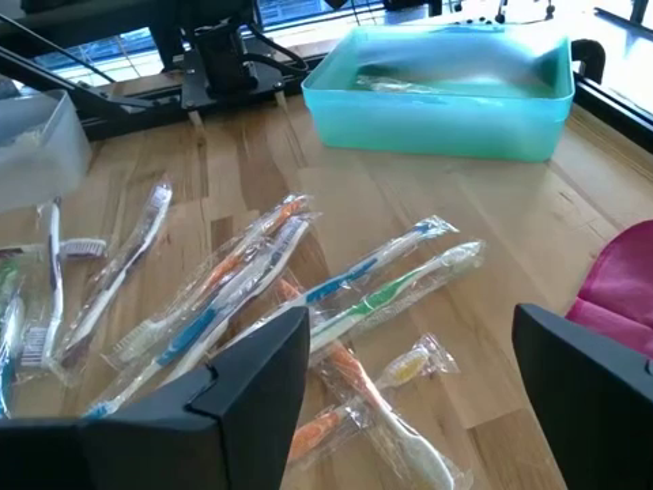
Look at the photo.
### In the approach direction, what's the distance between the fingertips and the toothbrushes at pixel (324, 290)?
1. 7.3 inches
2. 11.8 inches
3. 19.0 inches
1

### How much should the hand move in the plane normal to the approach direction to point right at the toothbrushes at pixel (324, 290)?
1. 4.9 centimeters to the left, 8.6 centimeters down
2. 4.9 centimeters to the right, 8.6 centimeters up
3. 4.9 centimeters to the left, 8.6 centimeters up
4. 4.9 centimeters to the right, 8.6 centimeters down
1

